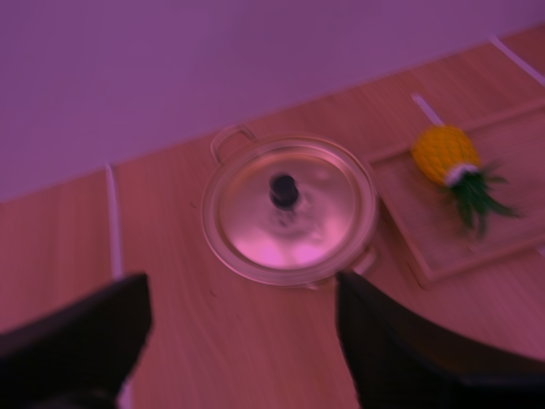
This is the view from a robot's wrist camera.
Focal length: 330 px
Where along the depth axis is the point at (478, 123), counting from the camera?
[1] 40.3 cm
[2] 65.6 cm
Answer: 1
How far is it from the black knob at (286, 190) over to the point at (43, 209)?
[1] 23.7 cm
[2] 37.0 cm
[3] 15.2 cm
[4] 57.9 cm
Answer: 2
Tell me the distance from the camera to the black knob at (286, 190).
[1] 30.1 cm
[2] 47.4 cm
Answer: 1
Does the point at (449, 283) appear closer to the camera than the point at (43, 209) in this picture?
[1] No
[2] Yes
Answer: 2
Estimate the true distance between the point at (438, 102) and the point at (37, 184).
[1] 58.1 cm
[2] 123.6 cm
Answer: 1
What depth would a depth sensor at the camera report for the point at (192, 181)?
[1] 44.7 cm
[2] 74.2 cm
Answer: 1
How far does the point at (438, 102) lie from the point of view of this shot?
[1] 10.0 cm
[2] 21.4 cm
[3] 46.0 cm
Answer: 3
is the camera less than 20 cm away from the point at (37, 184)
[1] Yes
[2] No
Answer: 2
